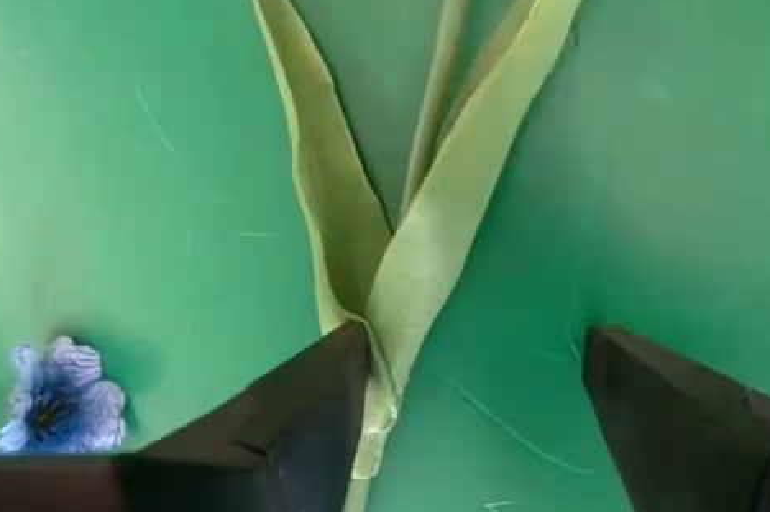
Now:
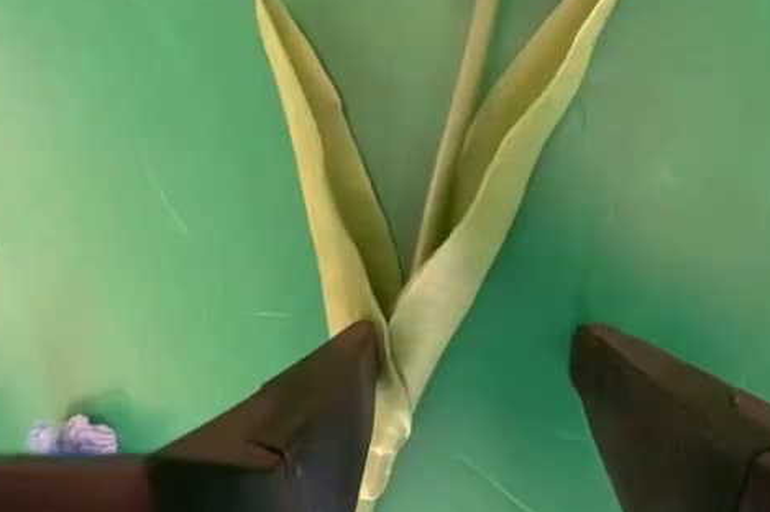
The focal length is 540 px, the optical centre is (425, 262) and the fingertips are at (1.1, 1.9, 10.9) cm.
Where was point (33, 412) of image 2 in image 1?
[18, 333]
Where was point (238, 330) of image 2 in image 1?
[225, 253]
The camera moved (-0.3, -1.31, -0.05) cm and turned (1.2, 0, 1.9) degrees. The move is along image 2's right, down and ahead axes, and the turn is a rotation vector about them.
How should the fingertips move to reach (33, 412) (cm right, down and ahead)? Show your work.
Same point in image 1: (18, 333)
Lens distortion: small
Corrected for the turn = (18, 333) rotated by (-1.2, 0, -1.9) degrees = (19, 358)
Shift in y = 358 − 412 = -54 px
Pixels from centre = 358 − 262 = 96 px
Depth = (focal length × move down − pixels from centre × move ahead) ÷ shift = (540 × (-1.31) − 96 × (-0.05)) ÷ (-54) = (-707.4 − (-4.8)) ÷ (-54) = -702.6 ÷ (-54) = 13.0 cm
Right of the camera ≈ -9.6 cm
Down from the camera ≈ 3.7 cm
Offset = (right, down, depth) − fingertips = (-9.6, 3.7, 13.0) − (1.1, 1.9, 10.9) = (-10.7, 1.8, 2.1) cm
Between the fingers? no
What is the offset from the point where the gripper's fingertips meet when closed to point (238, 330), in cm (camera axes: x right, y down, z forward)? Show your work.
Same point in image 1: (225, 253)
Lens distortion: small
Corrected for the turn = (225, 253) rotated by (-1.2, 0, -1.9) degrees = (225, 271)
Shift in y = 271 − 330 = -59 px
Pixels from centre = 271 − 262 = 9 px
Depth = (focal length × move down − pixels from centre × move ahead) ÷ shift = (540 × (-1.31) − 9 × (-0.05)) ÷ (-59) = (-707.4 − (-0.45)) ÷ (-59) = -706.95 ÷ (-59) = 12.0 cm
Right of the camera = (x − centre x) × depth ÷ focal length = (238 − 425) × 12.0 ÷ 540 = -4.2 cm
Down from the camera = (y − centre y) × depth ÷ focal length = (330 − 262) × 12.0 ÷ 540 = 1.5 cm
Offset = (right, down, depth) − fingertips = (-4.2, 1.5, 12.0) − (1.1, 1.9, 10.9) = (-5.3, -0.4, 1.1) cm
Between the fingers? no
